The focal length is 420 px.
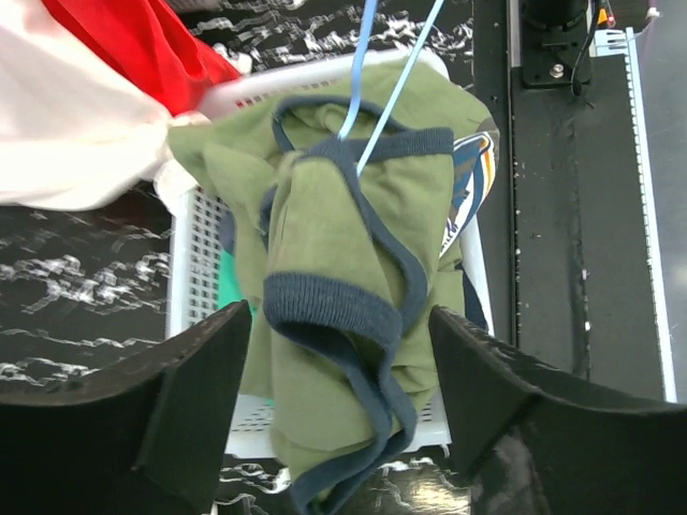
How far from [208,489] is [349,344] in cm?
13.8

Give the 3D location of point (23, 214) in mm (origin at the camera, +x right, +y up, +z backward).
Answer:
(-450, 66, -578)

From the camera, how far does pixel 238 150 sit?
368mm

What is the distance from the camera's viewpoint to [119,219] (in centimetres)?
53.9

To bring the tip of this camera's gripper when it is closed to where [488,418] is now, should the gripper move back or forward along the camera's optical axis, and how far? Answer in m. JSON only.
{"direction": "back", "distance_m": 0.070}

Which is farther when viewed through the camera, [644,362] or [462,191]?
[644,362]

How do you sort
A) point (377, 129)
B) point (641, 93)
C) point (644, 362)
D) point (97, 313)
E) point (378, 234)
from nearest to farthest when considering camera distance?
point (378, 234)
point (377, 129)
point (644, 362)
point (641, 93)
point (97, 313)

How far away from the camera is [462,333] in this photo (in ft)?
0.368

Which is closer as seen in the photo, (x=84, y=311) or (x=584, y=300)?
(x=584, y=300)

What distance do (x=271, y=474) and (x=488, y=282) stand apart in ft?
0.952

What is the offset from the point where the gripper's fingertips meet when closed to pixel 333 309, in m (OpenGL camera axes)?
(-0.004, -0.004, -0.050)

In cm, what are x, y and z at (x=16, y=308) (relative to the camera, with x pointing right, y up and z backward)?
(-42.4, -6.1, -53.4)

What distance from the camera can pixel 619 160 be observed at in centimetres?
42.2

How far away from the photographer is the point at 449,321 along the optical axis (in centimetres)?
12.9

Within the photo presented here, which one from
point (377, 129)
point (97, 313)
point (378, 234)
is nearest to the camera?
point (378, 234)

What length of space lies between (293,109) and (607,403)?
0.307 meters

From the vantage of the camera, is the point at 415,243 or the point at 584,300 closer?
the point at 415,243

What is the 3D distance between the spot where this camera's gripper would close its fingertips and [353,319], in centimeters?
5.4

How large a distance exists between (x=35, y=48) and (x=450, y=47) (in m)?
0.423

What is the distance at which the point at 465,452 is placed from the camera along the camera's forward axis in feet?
0.301

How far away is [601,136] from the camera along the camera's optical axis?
43.3 cm

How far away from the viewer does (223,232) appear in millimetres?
422

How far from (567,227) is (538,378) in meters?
0.388

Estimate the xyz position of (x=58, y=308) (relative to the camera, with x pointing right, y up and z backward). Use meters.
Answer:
(-0.360, -0.059, -0.520)

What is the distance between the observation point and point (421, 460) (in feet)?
1.272

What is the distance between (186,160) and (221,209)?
0.067 m

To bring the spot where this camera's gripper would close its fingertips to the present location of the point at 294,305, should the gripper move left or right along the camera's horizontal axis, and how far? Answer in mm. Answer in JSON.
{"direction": "left", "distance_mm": 22}
